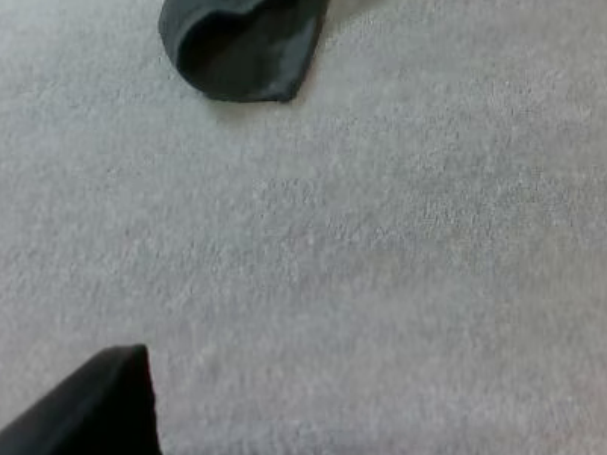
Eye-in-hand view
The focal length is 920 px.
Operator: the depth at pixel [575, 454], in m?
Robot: About 0.342 m
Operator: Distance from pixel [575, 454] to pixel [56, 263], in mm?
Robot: About 288 mm
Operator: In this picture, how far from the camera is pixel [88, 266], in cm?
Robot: About 49.1 cm
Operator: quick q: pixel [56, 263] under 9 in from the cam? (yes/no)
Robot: No
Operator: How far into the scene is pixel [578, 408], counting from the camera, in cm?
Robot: About 35.3 cm
